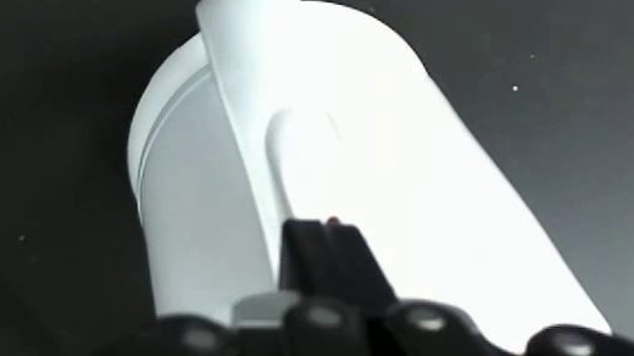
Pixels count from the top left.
**Question:** Depth estimate for the spot at pixel (290, 348), please.
(A) 20 centimetres
(B) 12 centimetres
**Answer:** B

**Question:** From where this photo was taken, how far away is the spot at pixel (49, 257)?
(A) 208 centimetres
(B) 120 centimetres
(C) 40 centimetres
(D) 69 centimetres
**Answer:** C

**Question:** For this photo, is the spot at pixel (53, 78) or the spot at pixel (546, 333) closer to the camera?
(A) the spot at pixel (53, 78)
(B) the spot at pixel (546, 333)
**Answer:** B

